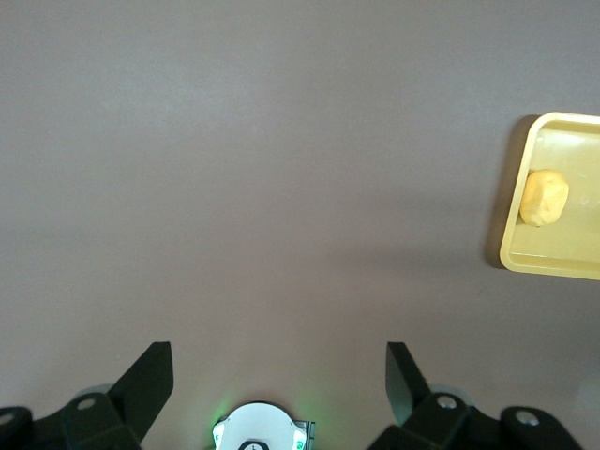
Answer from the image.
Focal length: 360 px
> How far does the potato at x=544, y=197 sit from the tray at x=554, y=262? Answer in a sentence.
Taking depth into account, the tray and the potato are 0.138 meters apart.
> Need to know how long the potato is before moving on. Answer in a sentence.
Based on the photo, the length of the potato is estimated at 0.091 meters.
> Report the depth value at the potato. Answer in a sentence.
The potato is at a depth of 0.562 meters.
